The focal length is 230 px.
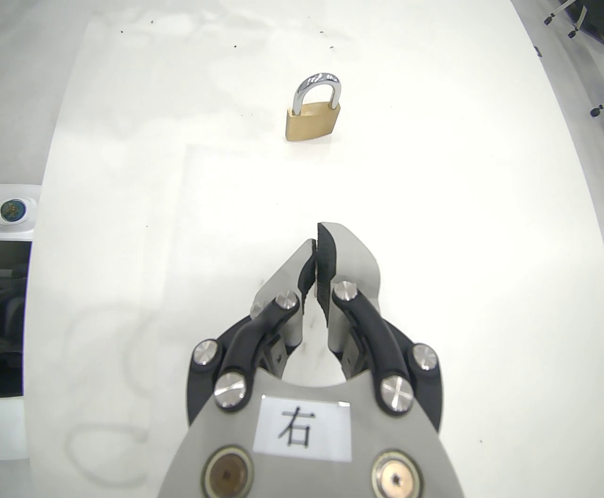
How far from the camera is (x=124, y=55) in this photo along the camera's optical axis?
0.662ft

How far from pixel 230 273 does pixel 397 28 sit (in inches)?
13.37

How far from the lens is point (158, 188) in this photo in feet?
0.586

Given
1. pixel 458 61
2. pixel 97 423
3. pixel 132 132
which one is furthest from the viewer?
pixel 458 61

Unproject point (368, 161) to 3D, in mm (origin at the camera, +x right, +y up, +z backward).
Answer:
(57, 69, -213)

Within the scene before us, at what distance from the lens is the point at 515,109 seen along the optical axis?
0.868 ft

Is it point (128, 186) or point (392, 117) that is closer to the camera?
point (128, 186)

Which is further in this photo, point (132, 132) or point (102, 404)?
point (132, 132)

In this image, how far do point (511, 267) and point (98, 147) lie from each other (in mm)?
396

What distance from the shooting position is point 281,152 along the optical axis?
0.202 meters

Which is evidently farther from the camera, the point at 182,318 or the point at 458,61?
the point at 458,61

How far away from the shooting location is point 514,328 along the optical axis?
19.9 cm

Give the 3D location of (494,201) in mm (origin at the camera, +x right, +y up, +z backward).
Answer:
(191, 34, -227)

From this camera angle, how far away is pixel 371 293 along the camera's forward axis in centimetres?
8.6

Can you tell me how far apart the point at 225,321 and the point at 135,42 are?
287 mm

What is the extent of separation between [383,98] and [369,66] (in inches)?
1.71

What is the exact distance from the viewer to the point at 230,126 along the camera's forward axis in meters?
0.200

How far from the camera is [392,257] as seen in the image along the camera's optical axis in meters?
0.195

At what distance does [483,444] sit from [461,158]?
26.4cm

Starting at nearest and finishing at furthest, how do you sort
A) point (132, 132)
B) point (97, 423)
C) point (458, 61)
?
1. point (97, 423)
2. point (132, 132)
3. point (458, 61)

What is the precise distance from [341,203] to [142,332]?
0.186m

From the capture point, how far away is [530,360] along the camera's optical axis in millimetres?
194

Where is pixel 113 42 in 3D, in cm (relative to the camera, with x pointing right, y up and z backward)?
(-20.1, 19.7, -20.4)
